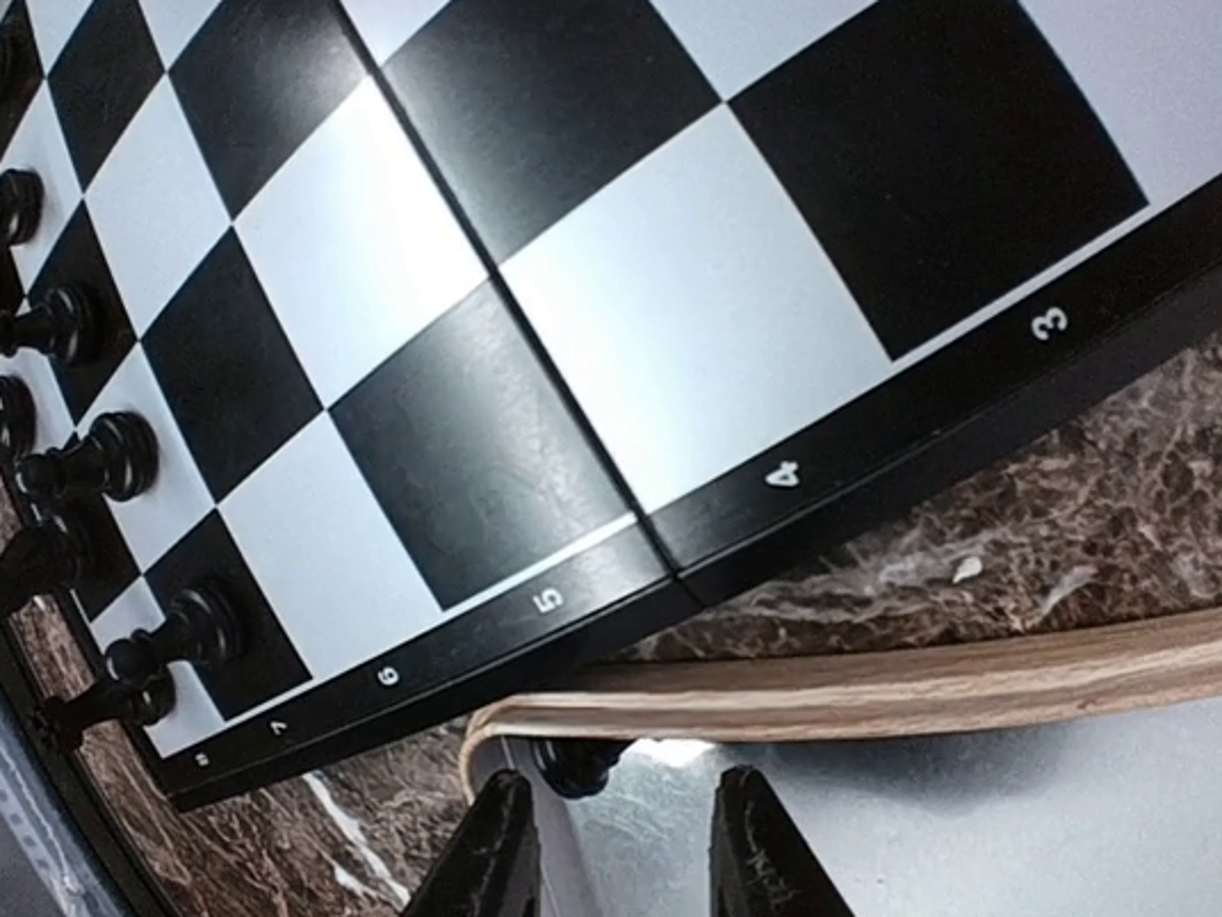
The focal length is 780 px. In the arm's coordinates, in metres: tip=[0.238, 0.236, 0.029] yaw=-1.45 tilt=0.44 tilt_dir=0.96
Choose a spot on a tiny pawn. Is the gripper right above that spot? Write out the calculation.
Tiny pawn: pixel (112, 701)
Going straight down, the gripper lands at: (662, 741)
Offset right in the image ≈ -0.101 m
Offset up in the image ≈ -0.008 m, ignoring height (the point only appears above the landing spot because of the viewpoint)
Image right, in the arm's axes = (cos(yaw), sin(yaw)) = (cos(-1.45), sin(-1.45)) = (0.121, -0.993)
Image up, in the arm's axes = (-sin(yaw), cos(yaw)) = (0.993, 0.121)
Move = offset right * image right + offset up * image up = -0.101 * (0.121, -0.993) + (-0.008) * (0.993, 0.121) = (-0.020, 0.099) m
New position = tip + move = (0.238, 0.236) + (-0.020, 0.099) = (0.218, 0.335) m
Distance to move = sqrt((-0.020)^2 + 0.099^2) = 0.101 m
Lined up (within 0.02 m)? 0.101 >= 0.02, so no
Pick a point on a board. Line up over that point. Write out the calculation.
Board: pixel (559, 233)
Going straight down, the gripper lands at: (662, 741)
Offset right in the image ≈ -0.007 m
Offset up in the image ≈ 0.071 m
Image right, in the arm's axes = (cos(yaw), sin(yaw)) = (cos(-1.45), sin(-1.45)) = (0.121, -0.993)
Image up, in the arm's axes = (-sin(yaw), cos(yaw)) = (0.993, 0.121)
Move = offset right * image right + offset up * image up = -0.007 * (0.121, -0.993) + 0.071 * (0.993, 0.121) = (0.070, 0.016) m
New position = tip + move = (0.238, 0.236) + (0.070, 0.016) = (0.308, 0.252) m
Distance to move = sqrt(0.070^2 + 0.016^2) = 0.072 m
Lined up before the move (within 0.02 m)? 0.072 >= 0.02, so no
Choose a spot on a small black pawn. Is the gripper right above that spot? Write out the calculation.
Small black pawn: pixel (112, 461)
Going straight down, the gripper lands at: (662, 741)
Offset right in the image ≈ -0.089 m
Offset up in the image ≈ 0.040 m
Image right, in the arm's axes = (cos(yaw), sin(yaw)) = (cos(-1.45), sin(-1.45)) = (0.121, -0.993)
Image up, in the arm's axes = (-sin(yaw), cos(yaw)) = (0.993, 0.121)
Move = offset right * image right + offset up * image up = -0.089 * (0.121, -0.993) + 0.040 * (0.993, 0.121) = (0.029, 0.093) m
New position = tip + move = (0.238, 0.236) + (0.029, 0.093) = (0.267, 0.329) m
Distance to move = sqrt(0.029^2 + 0.093^2) = 0.097 m
Lined up (within 0.02 m)? 0.097 >= 0.02, so no
